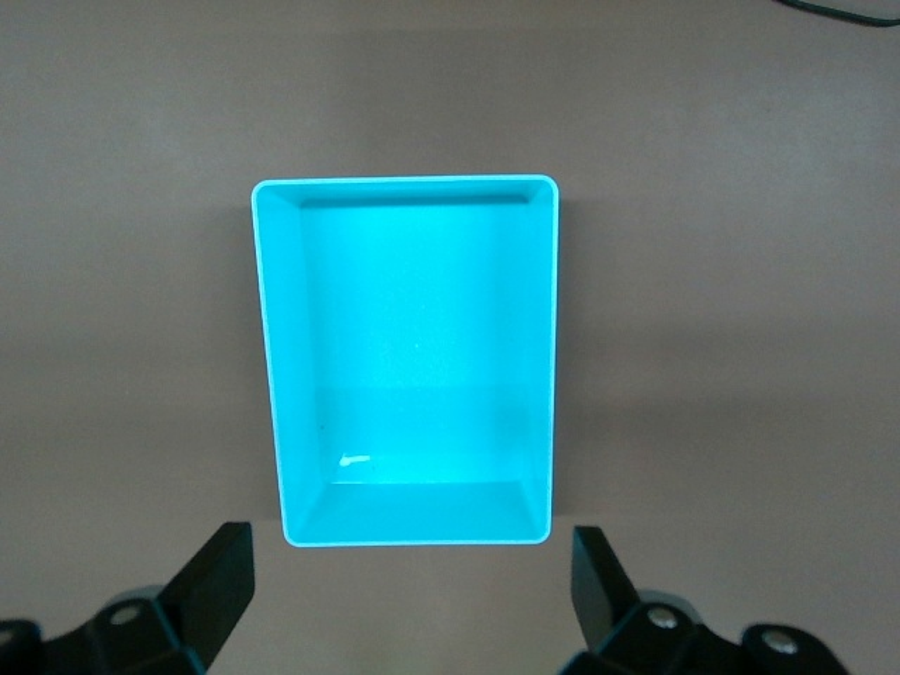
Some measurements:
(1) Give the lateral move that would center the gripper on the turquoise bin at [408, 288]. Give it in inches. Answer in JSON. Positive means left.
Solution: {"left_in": 1.2}
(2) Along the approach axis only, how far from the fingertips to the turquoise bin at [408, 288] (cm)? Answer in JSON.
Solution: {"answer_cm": 37.4}
